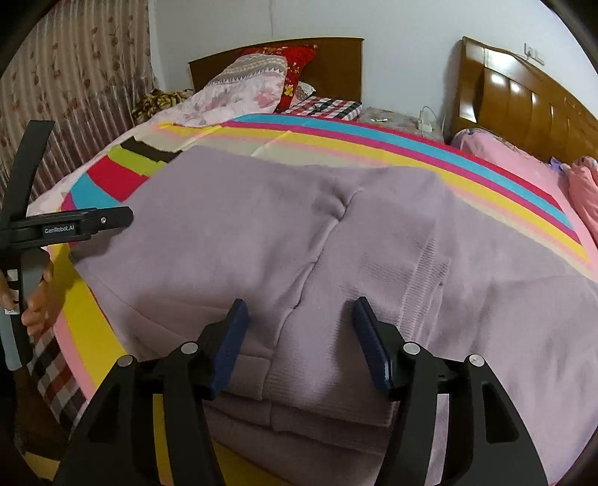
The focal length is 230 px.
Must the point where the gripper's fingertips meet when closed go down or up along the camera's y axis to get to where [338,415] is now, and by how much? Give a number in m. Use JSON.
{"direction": "down", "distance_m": 0.038}

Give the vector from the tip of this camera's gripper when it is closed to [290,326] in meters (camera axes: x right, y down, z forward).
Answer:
(-0.006, 0.002, -0.021)

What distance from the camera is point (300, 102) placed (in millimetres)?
1159

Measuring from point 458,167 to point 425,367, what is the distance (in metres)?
0.350

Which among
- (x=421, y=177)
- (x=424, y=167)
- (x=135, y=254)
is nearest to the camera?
(x=135, y=254)

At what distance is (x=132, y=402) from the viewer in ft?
0.140

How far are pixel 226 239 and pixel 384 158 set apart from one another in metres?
0.245

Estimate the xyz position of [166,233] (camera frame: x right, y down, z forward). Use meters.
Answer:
(-0.114, -0.012, 0.173)

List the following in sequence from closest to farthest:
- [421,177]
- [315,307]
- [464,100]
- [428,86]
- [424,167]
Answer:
1. [315,307]
2. [421,177]
3. [424,167]
4. [464,100]
5. [428,86]

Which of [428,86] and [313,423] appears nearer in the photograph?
[313,423]

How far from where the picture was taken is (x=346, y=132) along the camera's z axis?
36.7 centimetres

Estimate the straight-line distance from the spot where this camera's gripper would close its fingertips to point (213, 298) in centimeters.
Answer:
5.6

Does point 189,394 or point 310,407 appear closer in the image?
point 189,394

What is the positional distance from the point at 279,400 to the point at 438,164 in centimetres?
35.4

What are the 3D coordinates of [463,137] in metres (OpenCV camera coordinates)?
(0.788, -0.535, 0.818)

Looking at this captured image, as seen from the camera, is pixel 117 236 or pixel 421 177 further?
pixel 421 177

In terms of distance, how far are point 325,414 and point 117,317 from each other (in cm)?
15.5

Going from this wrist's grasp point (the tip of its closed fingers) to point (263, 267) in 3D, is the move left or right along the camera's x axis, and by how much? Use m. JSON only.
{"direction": "left", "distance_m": 0.025}

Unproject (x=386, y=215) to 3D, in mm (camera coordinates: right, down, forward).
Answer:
(59, -22, 152)

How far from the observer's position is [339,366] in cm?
9.6

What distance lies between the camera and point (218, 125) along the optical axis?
0.445 metres

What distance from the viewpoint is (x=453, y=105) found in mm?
958

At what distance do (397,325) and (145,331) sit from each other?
15.3 centimetres

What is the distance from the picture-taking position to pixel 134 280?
14.6 cm

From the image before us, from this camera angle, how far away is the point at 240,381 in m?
0.096

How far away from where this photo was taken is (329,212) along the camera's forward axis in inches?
6.46

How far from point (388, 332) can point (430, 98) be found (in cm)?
151.9
